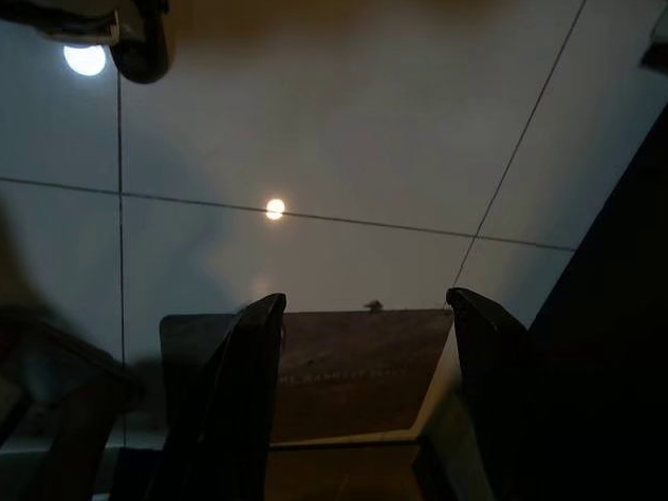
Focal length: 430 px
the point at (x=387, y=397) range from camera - 0.952 metres
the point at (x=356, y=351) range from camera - 0.854 metres
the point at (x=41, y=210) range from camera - 0.583 metres
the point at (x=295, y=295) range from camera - 0.749 metres
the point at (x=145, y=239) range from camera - 0.635 metres
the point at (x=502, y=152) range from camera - 0.686 metres
